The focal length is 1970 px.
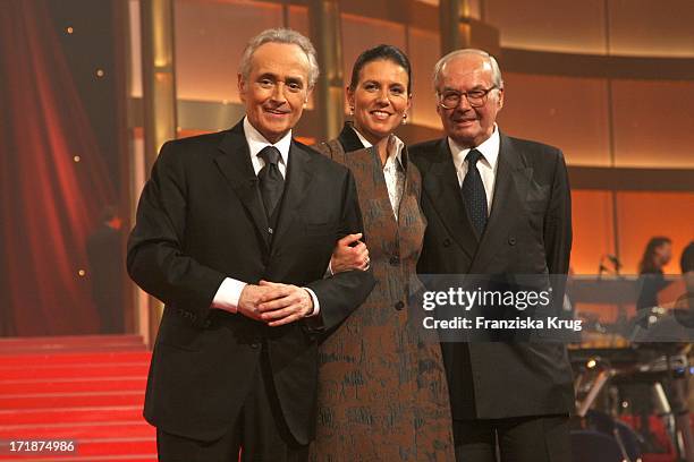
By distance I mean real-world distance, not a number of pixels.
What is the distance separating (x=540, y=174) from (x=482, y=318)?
365mm

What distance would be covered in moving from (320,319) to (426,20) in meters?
7.05

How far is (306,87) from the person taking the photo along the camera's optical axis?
4.08m

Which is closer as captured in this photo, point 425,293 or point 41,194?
point 425,293

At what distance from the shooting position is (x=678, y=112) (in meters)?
11.0

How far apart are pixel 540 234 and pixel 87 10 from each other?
228 inches

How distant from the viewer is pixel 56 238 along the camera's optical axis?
31.1 ft

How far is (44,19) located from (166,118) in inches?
29.9

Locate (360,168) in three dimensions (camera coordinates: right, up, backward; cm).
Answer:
(3, 14, -441)

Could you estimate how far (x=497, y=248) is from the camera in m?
4.40

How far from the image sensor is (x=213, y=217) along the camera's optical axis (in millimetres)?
3832

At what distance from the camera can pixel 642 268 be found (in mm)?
11141

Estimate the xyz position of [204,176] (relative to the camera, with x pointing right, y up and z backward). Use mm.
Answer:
(-282, 109, -3898)

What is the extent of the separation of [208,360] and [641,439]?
5652 mm

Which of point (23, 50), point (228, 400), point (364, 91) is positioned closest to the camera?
point (228, 400)

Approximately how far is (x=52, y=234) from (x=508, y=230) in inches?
210

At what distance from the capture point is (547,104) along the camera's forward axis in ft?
37.0

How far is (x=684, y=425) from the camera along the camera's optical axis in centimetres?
839

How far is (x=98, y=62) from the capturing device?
9.80 metres

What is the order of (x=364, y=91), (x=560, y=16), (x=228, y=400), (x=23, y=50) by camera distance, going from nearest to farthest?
(x=228, y=400)
(x=364, y=91)
(x=23, y=50)
(x=560, y=16)

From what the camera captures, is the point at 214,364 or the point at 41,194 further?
the point at 41,194

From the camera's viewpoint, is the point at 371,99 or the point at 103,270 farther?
the point at 103,270

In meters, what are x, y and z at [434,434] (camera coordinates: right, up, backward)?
(0.19, -0.44, -4.29)
